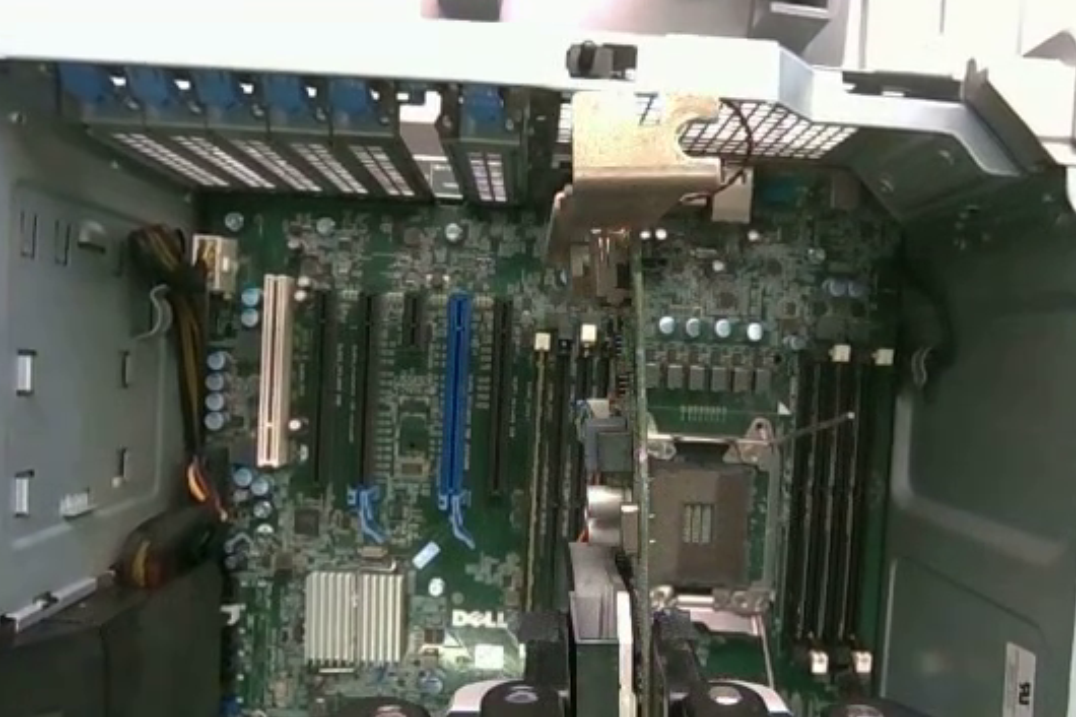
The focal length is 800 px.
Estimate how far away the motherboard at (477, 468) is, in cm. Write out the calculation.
Actual span ≈ 30.2 cm
Edges: (228, 478), (877, 454)
Apparent span = sqrt((877 - 228)^2 + (478 - 454)^2) = 649 px
Depth = focal length * actual span / apparent span = 800 * 30.2 / 649 = 37.2 cm
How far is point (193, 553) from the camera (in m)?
0.327
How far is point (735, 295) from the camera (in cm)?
37.4
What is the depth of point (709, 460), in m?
0.374
